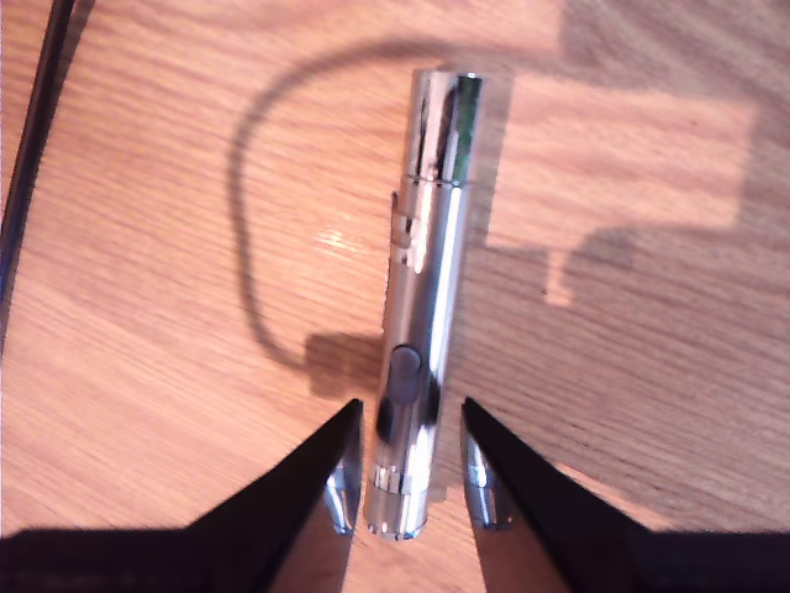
**Estimate how far from the lens the metallic laser pointer is. Round it. Write numbers in words.**
Four inches

**check: width of the metallic laser pointer < 1.1 inches?**
Yes

**longest dimension the metallic laser pointer
Round it. Write numbers in words.**
Four inches

